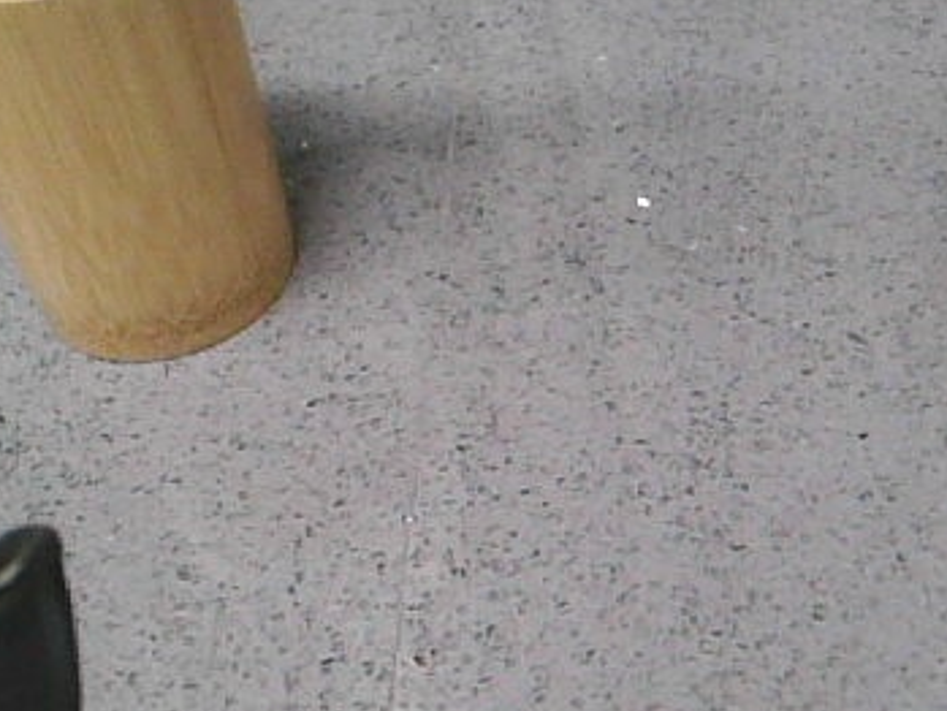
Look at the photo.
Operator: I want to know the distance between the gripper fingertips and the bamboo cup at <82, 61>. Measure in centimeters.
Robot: 22.3
